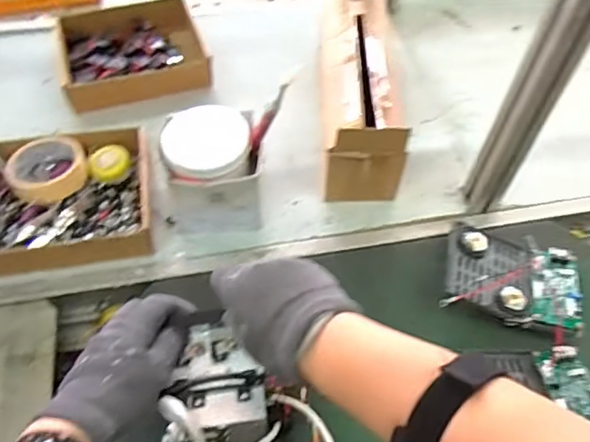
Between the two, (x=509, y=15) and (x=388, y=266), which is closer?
(x=388, y=266)

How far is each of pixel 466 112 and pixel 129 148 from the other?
50.2 centimetres

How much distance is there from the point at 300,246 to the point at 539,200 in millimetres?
341

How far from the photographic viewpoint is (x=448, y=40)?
0.949 m

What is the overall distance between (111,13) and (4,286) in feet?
1.604

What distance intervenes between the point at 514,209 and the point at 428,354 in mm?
503

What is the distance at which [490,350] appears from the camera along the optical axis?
1.998 ft

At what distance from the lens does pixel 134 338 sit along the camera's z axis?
1.456 ft

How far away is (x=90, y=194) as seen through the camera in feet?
2.378

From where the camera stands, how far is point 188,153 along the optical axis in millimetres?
642

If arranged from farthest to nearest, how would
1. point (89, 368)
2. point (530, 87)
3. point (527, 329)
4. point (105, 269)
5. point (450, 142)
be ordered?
1. point (450, 142)
2. point (105, 269)
3. point (527, 329)
4. point (530, 87)
5. point (89, 368)

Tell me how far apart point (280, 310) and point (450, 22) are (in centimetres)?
79.8

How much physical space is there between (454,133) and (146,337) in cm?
55.4

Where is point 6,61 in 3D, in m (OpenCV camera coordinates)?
(-0.481, -0.268, 0.918)

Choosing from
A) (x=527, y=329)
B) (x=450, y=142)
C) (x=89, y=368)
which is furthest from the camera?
(x=450, y=142)

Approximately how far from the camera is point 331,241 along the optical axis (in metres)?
0.713

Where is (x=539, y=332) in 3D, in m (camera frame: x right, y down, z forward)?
(0.274, 0.124, 0.617)

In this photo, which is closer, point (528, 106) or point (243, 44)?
point (528, 106)

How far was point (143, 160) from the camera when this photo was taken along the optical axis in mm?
715

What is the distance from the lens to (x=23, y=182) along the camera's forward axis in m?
0.722

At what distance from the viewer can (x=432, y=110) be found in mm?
841

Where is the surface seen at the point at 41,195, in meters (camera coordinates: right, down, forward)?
(-0.326, -0.034, 0.715)
